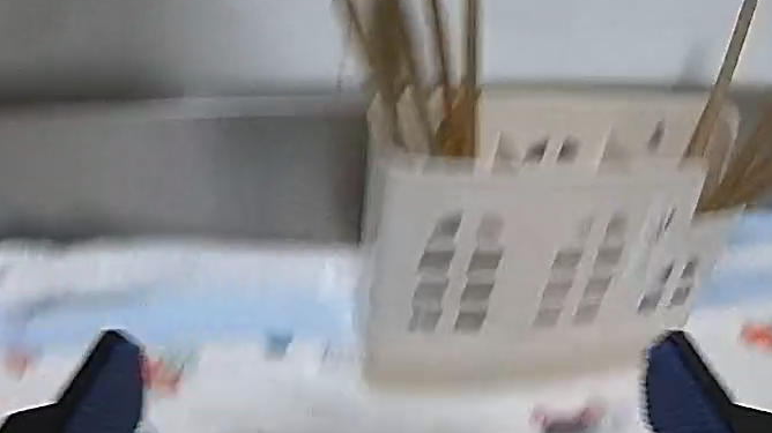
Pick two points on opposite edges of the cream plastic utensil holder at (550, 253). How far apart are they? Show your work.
Physical size ≈ 14.7 cm
Opposite edges: (549, 370), (552, 91)
Apparent size = √((552 − 549)² + (370 − 91)²) = 279 px
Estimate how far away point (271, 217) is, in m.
0.415
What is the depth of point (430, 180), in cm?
29.1
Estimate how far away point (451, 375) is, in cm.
35.7
